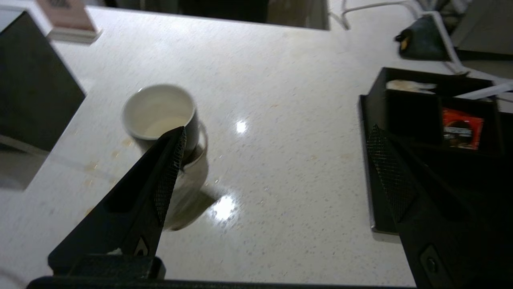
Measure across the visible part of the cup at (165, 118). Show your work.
Actual span ~ 9.5 cm
Endpoints: (123, 107), (198, 128)
Span in the image = sqrt((198 - 123)**2 + (128 - 107)**2) = 78 px
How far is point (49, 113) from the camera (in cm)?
37.9
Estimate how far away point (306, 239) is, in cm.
32.7
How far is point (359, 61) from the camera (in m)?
0.519
